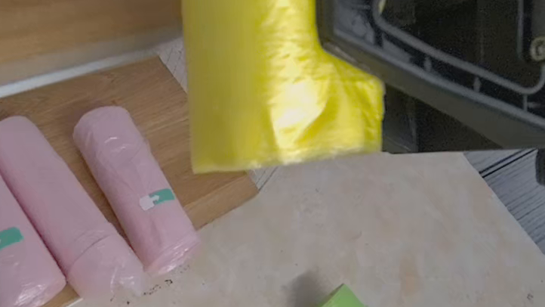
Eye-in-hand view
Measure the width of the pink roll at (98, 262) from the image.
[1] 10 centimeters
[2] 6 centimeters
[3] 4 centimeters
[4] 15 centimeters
3
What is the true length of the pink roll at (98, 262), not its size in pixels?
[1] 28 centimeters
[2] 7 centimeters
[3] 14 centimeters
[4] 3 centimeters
3
